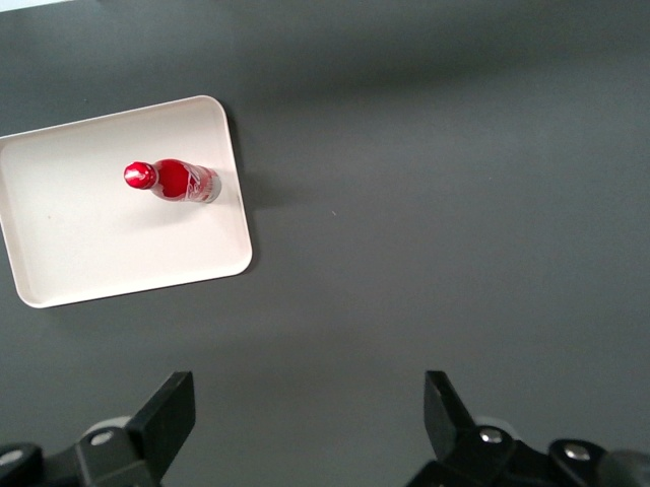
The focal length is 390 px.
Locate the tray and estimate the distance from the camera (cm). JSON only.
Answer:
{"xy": [92, 244], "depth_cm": 60.5}

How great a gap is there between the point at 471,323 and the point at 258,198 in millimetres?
372

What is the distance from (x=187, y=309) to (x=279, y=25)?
0.448 metres

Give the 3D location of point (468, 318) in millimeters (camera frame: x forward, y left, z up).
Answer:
(589, -209, -112)

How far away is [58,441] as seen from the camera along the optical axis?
634mm

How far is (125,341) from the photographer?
61.5 cm

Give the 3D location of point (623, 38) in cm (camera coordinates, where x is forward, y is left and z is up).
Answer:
(54.8, -41.4, 29.1)

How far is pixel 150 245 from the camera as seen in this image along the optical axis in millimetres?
601

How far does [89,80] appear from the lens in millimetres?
584

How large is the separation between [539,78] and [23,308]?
0.863 metres

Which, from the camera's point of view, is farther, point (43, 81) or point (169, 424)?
point (43, 81)

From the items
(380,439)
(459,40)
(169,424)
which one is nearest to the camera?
(169,424)

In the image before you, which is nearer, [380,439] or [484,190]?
[484,190]

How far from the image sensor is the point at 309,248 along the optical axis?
0.591 metres

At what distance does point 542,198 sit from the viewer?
1.870 feet

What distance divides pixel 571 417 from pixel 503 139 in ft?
1.432

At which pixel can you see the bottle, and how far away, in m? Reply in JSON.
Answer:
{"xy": [172, 180], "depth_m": 0.457}

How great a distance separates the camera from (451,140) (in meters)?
0.569

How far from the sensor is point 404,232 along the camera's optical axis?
0.583 meters
